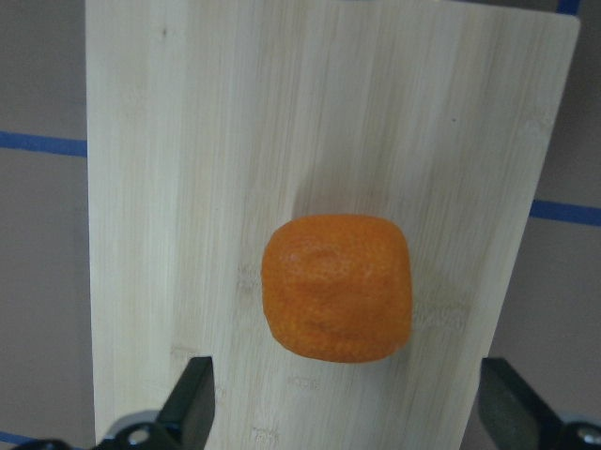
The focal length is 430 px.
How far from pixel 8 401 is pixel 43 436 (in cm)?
3.4

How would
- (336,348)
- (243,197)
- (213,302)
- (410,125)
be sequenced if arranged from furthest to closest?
(213,302)
(243,197)
(410,125)
(336,348)

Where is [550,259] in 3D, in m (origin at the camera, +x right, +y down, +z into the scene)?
(0.121, 0.017, 0.213)

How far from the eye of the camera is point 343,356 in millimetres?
173

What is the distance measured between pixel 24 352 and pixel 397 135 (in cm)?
26.7

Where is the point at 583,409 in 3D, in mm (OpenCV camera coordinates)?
(156, 104, 241)

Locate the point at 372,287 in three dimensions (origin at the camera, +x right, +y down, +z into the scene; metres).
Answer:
(0.025, 0.023, 0.161)

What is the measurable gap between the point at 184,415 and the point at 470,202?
0.150 meters

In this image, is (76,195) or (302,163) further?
(76,195)

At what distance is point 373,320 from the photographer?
0.541ft

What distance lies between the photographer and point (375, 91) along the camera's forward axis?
0.190m

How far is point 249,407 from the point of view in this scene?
0.257 m

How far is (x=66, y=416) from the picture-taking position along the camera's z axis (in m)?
0.293

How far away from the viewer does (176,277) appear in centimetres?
23.3

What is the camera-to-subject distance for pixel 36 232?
0.802ft

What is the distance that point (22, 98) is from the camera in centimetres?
21.9

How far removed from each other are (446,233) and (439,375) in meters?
0.083

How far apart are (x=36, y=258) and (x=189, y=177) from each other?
114mm

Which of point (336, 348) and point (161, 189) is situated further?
point (161, 189)

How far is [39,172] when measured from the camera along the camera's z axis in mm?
231

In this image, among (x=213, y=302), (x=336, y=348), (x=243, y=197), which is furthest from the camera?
(x=213, y=302)

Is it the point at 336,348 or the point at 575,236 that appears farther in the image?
the point at 575,236

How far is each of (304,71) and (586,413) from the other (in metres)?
0.240
